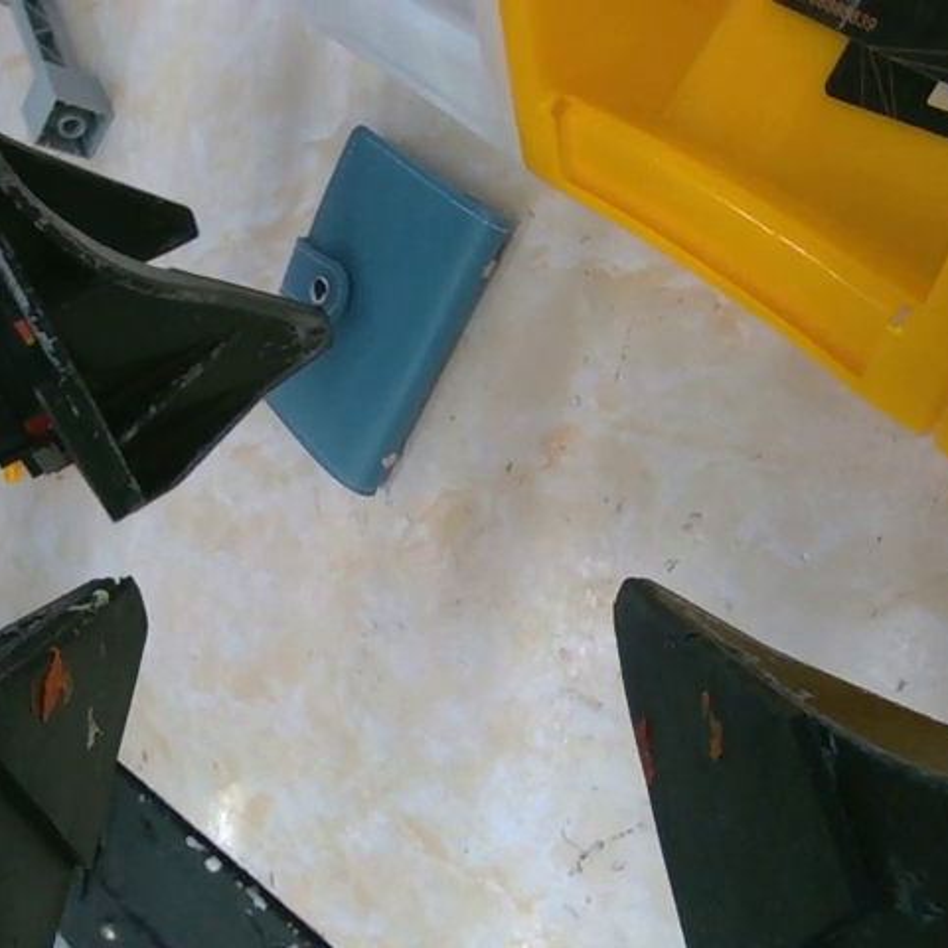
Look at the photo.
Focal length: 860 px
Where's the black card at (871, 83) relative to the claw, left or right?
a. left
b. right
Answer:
b
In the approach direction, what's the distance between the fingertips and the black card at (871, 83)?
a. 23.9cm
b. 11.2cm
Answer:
b
